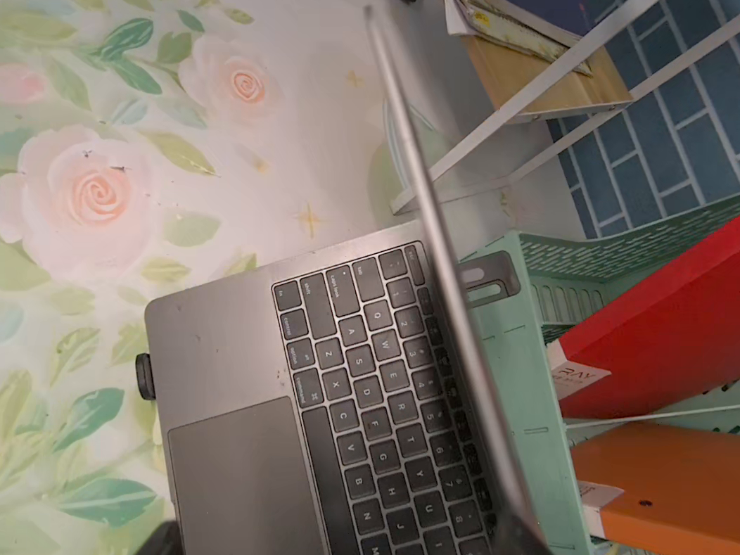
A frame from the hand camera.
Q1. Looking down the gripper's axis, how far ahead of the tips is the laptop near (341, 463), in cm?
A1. Around 14.7 cm forward.

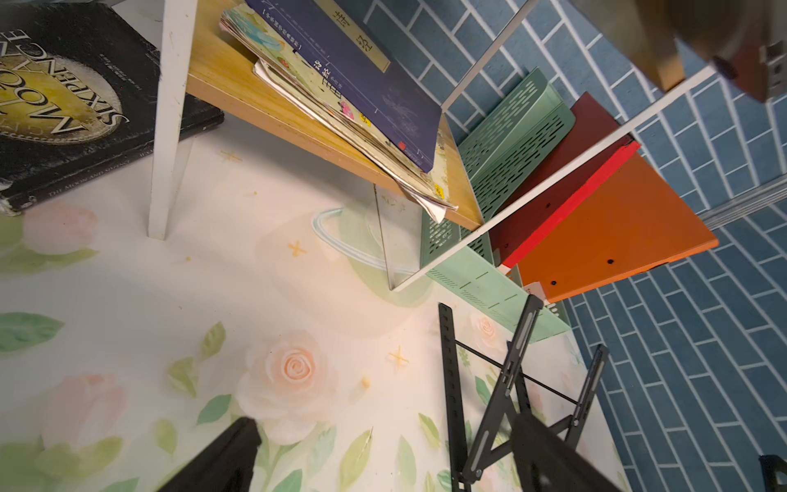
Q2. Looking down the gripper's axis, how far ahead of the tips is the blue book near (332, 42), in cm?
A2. Around 22.6 cm forward.

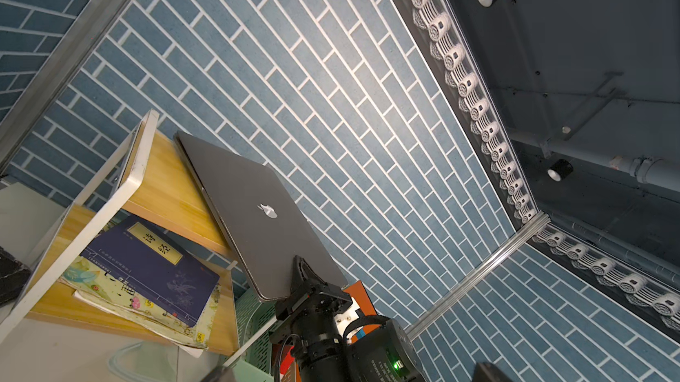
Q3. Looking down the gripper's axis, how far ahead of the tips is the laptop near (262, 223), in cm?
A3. Around 28.0 cm forward.

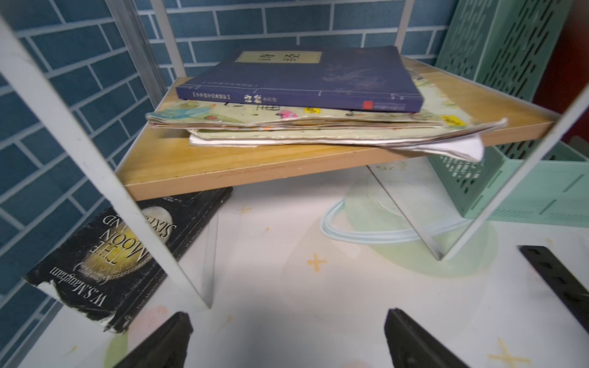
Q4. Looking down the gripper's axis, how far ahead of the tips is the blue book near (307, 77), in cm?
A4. Around 13.3 cm forward.

